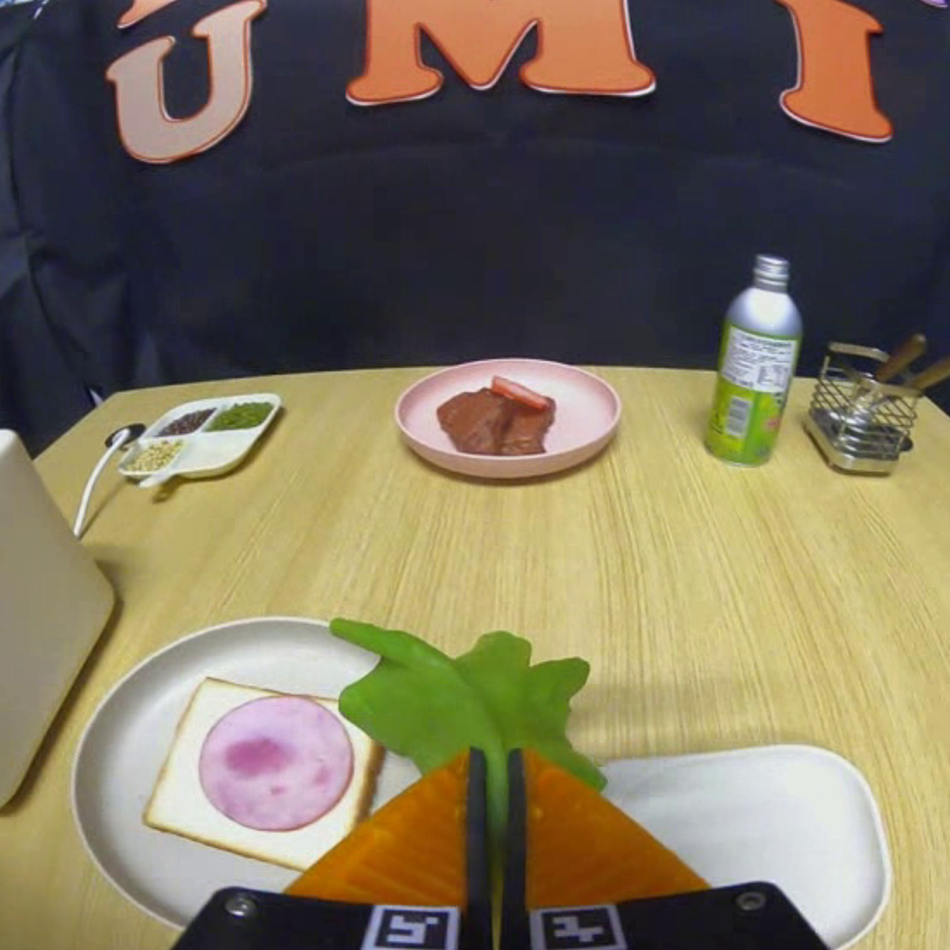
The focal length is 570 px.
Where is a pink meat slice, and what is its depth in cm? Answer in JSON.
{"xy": [280, 748], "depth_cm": 23.2}
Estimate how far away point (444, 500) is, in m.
0.448
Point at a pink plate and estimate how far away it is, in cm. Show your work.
Position in the image: (588, 406)
Endpoints: (396, 418), (619, 418)
Apparent span = 619 - 396 = 223 px
True span ≈ 21.3 cm
Distance = focal length * true span / apparent span = 570 * 21.3 / 223 = 54.4 cm
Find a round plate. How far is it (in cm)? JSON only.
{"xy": [280, 653], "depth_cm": 29.7}
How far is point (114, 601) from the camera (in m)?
0.359
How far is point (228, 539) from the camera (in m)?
0.417
